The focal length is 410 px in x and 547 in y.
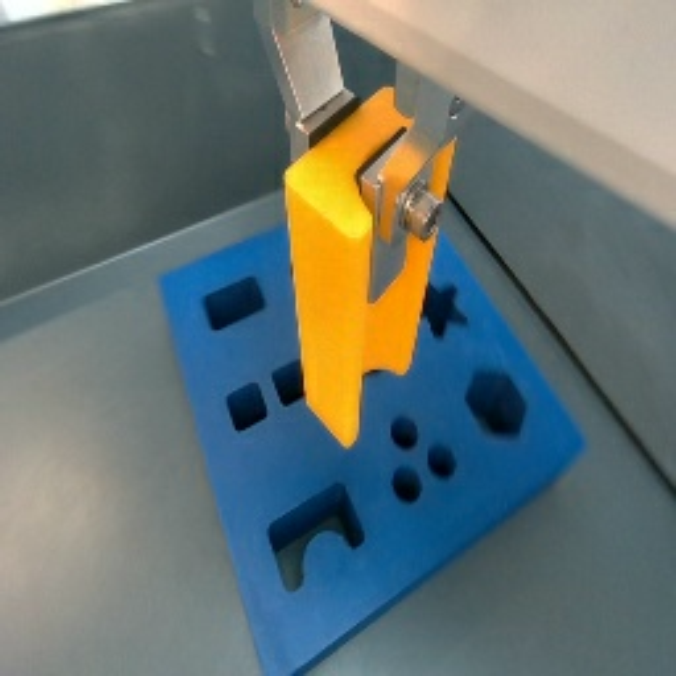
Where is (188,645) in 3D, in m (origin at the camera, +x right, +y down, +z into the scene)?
(-0.088, 0.143, 0.253)

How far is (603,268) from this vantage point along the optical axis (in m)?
0.340

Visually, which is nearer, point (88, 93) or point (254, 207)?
point (88, 93)

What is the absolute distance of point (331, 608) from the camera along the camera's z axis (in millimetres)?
221

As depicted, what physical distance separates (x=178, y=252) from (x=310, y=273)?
30.7 centimetres

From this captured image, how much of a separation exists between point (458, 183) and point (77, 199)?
367 millimetres

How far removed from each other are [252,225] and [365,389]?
20.7 centimetres

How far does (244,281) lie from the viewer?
32.2 cm

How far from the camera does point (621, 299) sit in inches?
12.97

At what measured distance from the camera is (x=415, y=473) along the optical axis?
0.850 ft

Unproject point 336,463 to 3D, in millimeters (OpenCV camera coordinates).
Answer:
(4, 59, 258)

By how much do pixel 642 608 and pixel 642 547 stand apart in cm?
3.3

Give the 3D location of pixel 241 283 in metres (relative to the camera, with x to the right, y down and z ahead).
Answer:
(-0.070, -0.032, 0.323)

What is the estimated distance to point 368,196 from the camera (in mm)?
109

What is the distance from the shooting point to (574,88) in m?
0.062

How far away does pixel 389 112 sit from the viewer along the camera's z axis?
0.127 meters

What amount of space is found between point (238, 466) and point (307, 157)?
17.3 cm

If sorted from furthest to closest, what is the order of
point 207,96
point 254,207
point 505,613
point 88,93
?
1. point 254,207
2. point 207,96
3. point 88,93
4. point 505,613

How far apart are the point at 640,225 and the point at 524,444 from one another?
0.174m

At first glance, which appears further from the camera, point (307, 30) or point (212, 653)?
point (212, 653)

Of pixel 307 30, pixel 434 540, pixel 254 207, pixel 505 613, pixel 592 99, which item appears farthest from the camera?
pixel 254 207

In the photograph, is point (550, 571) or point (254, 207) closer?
point (550, 571)

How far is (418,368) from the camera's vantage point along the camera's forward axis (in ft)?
0.957
